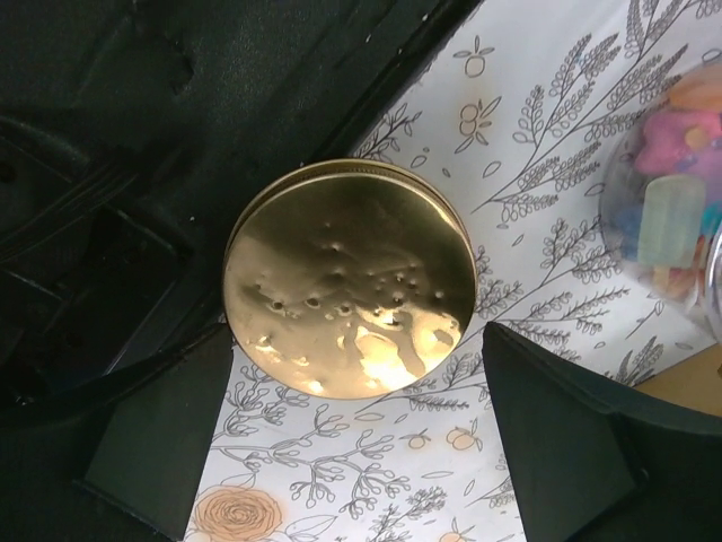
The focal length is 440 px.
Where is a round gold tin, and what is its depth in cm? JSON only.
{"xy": [350, 276], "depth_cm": 12.6}
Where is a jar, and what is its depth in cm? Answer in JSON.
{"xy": [660, 208], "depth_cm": 12.4}
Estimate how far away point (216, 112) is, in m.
0.13
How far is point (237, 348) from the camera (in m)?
0.16
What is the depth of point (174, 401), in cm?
10.3
